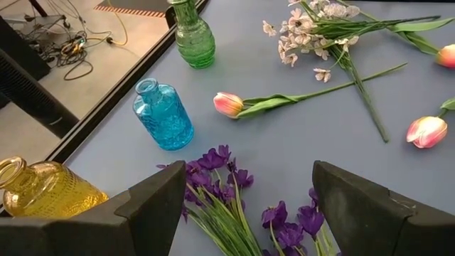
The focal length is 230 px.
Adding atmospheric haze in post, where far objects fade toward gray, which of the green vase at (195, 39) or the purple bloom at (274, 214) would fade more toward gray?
the green vase
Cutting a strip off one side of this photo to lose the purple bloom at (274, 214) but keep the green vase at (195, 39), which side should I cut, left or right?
right
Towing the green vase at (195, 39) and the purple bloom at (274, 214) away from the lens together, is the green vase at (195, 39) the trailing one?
no
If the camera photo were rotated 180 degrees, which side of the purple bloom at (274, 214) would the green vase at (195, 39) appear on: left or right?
right
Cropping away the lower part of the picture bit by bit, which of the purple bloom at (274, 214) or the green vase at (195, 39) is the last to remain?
the green vase
